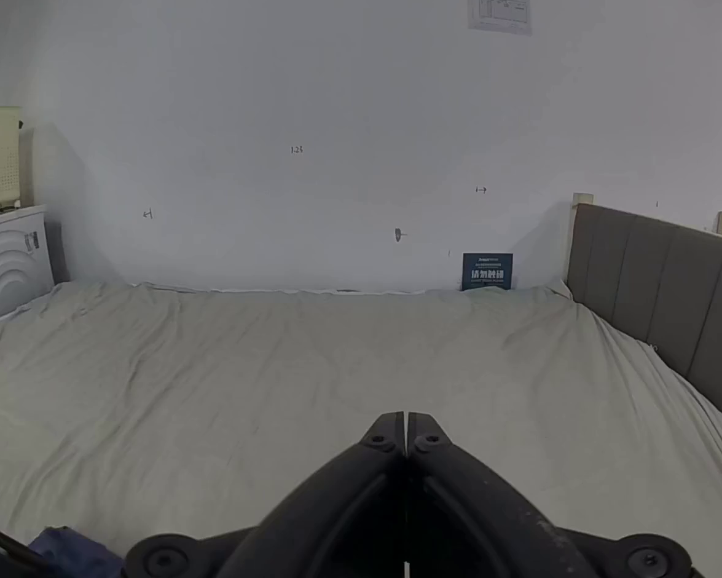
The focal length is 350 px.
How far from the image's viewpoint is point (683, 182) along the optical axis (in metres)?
0.925

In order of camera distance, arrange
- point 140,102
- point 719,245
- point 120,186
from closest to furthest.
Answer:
point 719,245, point 140,102, point 120,186

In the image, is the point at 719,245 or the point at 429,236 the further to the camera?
the point at 429,236

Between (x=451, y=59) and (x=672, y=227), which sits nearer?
(x=672, y=227)

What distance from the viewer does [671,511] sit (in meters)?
0.252

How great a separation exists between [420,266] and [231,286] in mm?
695

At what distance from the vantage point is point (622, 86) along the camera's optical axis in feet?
2.828

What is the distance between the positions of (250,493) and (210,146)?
1107mm

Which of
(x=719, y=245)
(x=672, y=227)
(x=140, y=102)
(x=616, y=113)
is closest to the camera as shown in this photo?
(x=719, y=245)

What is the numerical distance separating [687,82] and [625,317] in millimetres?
1125

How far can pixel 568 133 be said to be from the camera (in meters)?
0.958

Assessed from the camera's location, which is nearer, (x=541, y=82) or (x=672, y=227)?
(x=672, y=227)

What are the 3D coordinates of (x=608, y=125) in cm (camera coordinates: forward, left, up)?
(92.1, -85.6, 57.5)

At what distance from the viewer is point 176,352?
2.372ft

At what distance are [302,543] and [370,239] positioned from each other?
1117 millimetres

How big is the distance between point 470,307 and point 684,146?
3.696 ft

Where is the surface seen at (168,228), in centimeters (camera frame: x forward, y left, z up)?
(121.6, 74.8, 21.7)

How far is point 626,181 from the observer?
3.192 ft

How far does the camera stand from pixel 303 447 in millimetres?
475

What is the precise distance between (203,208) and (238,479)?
3.336 feet

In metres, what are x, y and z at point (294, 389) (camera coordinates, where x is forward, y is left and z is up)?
(0.611, 0.123, -0.180)

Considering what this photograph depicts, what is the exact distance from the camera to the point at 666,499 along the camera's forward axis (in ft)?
0.884

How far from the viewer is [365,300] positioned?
1047mm
